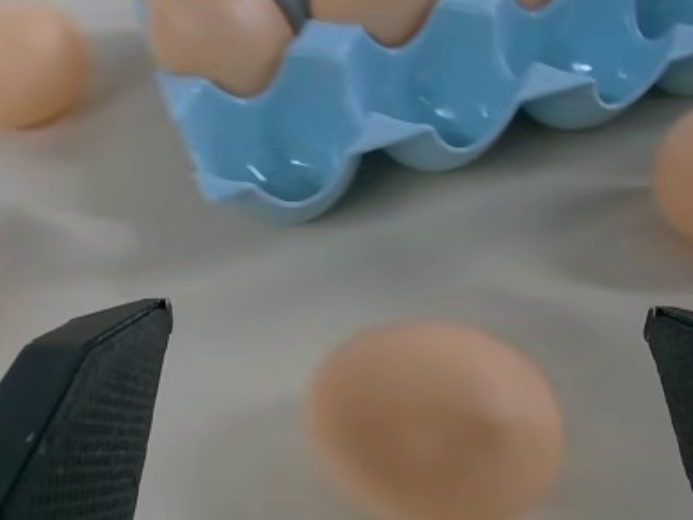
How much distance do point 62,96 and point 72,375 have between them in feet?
0.647

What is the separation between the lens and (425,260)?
0.196 m

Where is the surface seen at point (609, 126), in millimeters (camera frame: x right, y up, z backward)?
(84, 42, -225)

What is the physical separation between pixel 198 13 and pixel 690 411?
17.3cm

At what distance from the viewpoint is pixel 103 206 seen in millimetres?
226

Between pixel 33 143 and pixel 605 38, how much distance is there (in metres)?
0.193

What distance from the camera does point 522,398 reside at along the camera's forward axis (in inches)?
4.93

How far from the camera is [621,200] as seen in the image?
0.664ft

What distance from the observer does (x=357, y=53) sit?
204 millimetres

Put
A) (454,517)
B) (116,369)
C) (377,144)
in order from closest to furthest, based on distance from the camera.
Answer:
1. (116,369)
2. (454,517)
3. (377,144)

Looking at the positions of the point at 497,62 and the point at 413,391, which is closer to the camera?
the point at 413,391

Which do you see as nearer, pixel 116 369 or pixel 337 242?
pixel 116 369

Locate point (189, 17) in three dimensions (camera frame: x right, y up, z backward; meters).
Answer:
(-0.045, 0.070, -0.209)

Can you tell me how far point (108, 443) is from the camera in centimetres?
7.8

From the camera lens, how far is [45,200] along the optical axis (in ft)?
0.753

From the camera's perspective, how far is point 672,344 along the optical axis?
97mm

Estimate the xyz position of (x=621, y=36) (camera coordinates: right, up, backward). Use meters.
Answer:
(0.083, 0.068, -0.215)

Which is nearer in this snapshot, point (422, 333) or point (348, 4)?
point (422, 333)

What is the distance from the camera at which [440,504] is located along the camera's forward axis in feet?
0.396

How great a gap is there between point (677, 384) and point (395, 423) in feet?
0.154

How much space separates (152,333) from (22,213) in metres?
0.151

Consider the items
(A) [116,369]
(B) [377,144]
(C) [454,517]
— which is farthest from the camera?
(B) [377,144]

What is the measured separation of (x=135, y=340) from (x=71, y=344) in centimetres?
1.5
